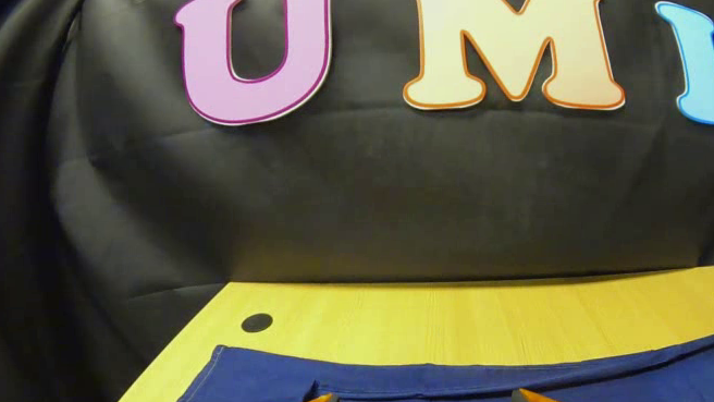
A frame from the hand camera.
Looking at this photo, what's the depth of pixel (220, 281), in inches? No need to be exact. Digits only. 27
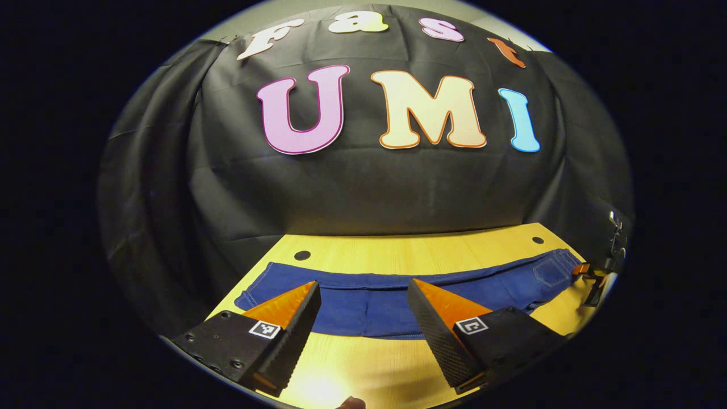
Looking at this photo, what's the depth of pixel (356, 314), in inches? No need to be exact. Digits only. 13
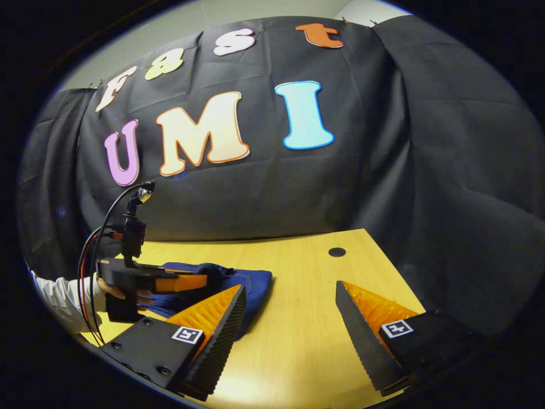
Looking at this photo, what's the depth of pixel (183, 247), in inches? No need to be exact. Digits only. 30
